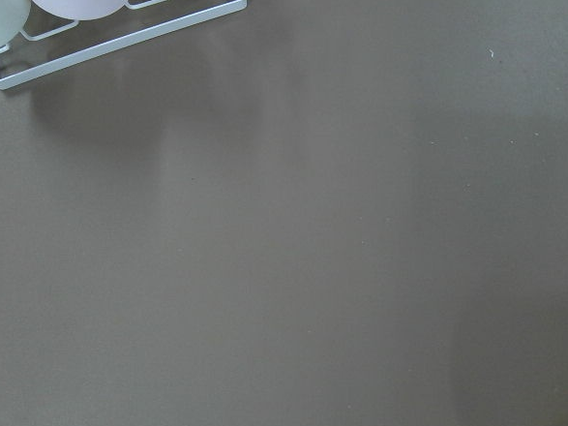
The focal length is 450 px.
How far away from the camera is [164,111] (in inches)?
15.37

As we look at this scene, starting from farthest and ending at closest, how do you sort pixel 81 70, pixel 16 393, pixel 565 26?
pixel 565 26
pixel 81 70
pixel 16 393

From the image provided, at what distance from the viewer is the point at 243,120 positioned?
0.394 m

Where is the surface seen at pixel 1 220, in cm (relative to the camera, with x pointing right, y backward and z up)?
(-23.2, -37.0, -0.6)

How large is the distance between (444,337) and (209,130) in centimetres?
26.8

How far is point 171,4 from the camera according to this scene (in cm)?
40.1

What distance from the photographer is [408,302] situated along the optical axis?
1.256ft

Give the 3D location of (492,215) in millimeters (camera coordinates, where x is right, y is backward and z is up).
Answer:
(184, -398, -2)

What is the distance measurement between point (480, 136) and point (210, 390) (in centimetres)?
32.1

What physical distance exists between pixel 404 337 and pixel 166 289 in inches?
8.00

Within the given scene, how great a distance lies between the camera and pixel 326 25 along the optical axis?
1.346 feet

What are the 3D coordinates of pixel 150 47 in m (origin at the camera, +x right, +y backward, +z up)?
(-0.117, -0.397, 0.145)

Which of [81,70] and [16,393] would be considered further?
[81,70]

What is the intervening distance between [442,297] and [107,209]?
0.962 ft

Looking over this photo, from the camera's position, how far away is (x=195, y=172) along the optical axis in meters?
0.385

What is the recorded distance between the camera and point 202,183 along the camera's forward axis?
1.262 ft

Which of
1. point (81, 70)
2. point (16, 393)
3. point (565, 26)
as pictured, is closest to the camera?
point (16, 393)

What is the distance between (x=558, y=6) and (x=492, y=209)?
8.33 inches

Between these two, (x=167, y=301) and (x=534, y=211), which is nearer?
(x=167, y=301)

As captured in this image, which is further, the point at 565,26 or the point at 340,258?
the point at 565,26

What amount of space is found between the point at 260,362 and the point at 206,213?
0.132 metres

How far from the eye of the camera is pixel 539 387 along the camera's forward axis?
0.381 m

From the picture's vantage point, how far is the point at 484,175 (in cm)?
40.2
